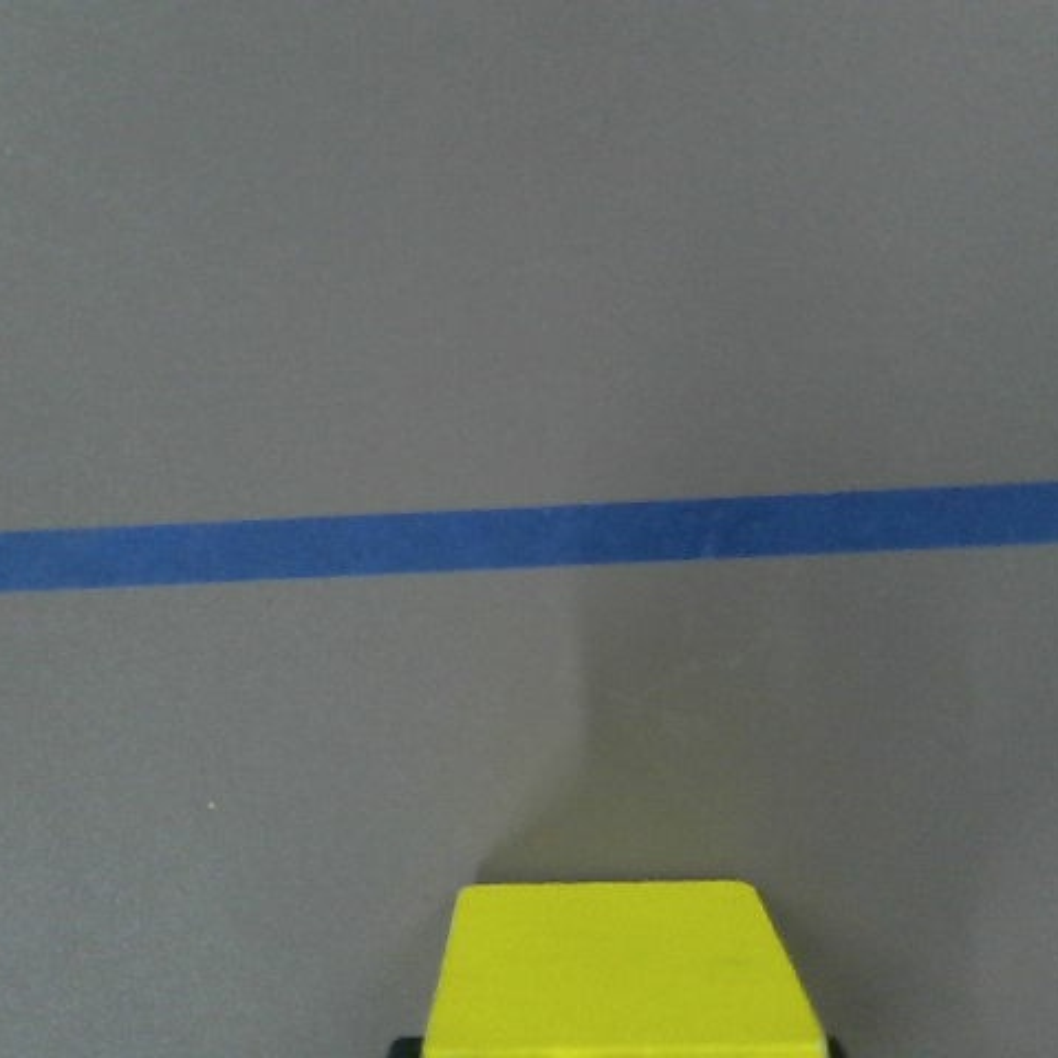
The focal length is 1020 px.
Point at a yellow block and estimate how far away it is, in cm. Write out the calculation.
Position in the image: (589, 968)
Endpoints: (441, 969), (792, 969)
Size in the image = 792 - 441 = 351 px
Physical size ~ 4.8 cm
Distance = focal length * physical size / size in the image = 1020 * 4.8 / 351 = 13.9 cm
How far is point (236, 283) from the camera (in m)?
0.17
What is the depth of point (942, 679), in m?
0.17
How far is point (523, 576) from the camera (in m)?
0.17
